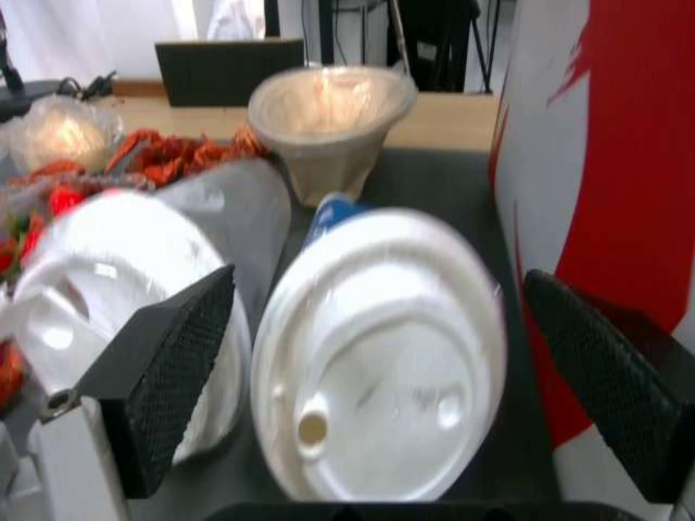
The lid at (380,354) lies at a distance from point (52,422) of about 0.082 m.
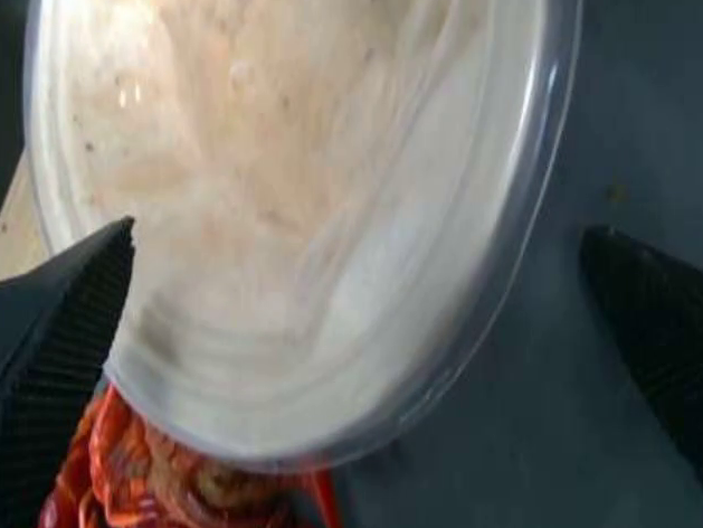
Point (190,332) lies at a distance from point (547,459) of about 0.084 m.
